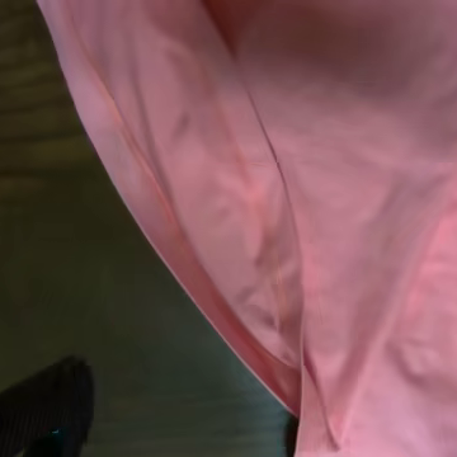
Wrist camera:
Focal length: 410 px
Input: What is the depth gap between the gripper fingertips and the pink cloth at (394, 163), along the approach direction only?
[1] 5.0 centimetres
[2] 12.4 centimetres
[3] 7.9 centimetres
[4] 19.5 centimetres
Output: 2
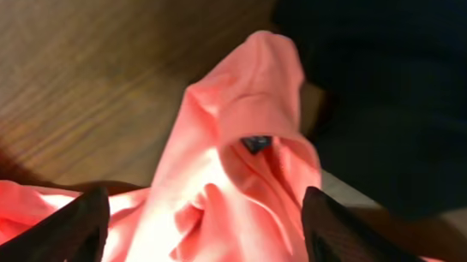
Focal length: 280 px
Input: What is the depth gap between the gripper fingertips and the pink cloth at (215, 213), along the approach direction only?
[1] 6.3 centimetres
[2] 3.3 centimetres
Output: 2
